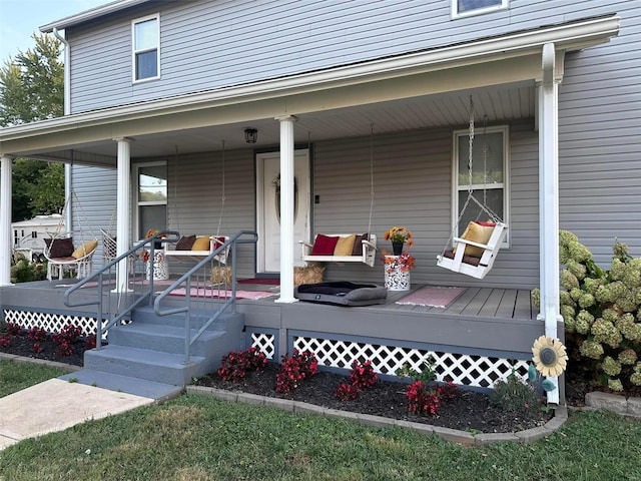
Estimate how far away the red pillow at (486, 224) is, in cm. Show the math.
Edges: (475, 223), (495, 224)
Physical span ≈ 20.4 cm
Span in the image = √((495 − 475)² + (224 − 223)²) = 20 px
Focal length ≈ 460 px
Depth = focal length × physical span / span in the image = 460 × 20.4 / 20 = 469.2 cm
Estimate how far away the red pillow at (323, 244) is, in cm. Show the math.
Edges: (310, 254), (338, 237)
Physical span ≈ 45.0 cm
Span in the image = √((338 − 310)² + (254 − 237)²) = 33 px
Depth = focal length × physical span / span in the image = 460 × 45.0 / 33 = 627.3 cm
